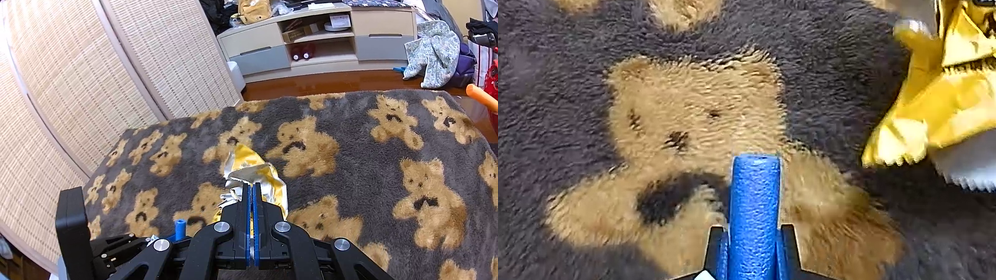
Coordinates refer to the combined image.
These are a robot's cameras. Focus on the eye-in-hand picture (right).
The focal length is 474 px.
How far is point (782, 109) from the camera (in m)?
0.182
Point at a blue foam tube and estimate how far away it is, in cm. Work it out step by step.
Pixel: (755, 219)
Opposite edges: (728, 229), (779, 231)
Size in the image = sqrt((779 - 728)**2 + (231 - 229)**2) = 51 px
Physical size ~ 1.2 cm
Depth = focal length * physical size / size in the image = 474 * 1.2 / 51 = 11.2 cm
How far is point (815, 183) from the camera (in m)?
0.162
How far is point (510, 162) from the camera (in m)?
0.156
